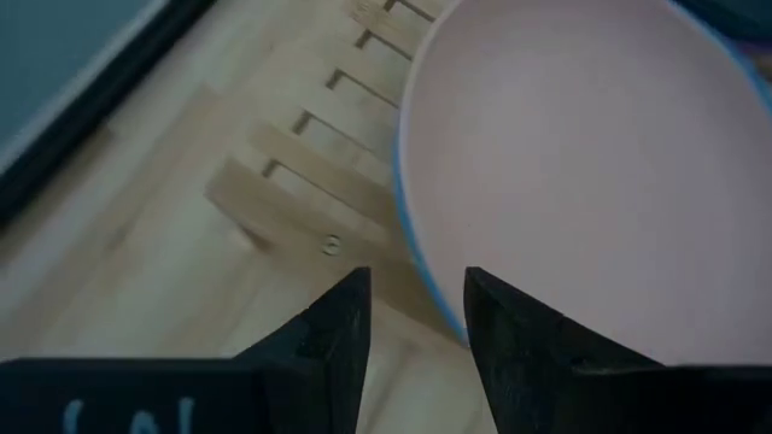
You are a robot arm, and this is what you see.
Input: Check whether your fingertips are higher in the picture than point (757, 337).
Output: yes
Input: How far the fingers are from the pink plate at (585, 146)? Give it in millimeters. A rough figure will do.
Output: 121
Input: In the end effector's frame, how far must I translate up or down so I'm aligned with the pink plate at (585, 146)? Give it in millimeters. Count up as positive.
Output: 26
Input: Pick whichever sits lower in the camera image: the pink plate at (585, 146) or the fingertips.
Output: the fingertips
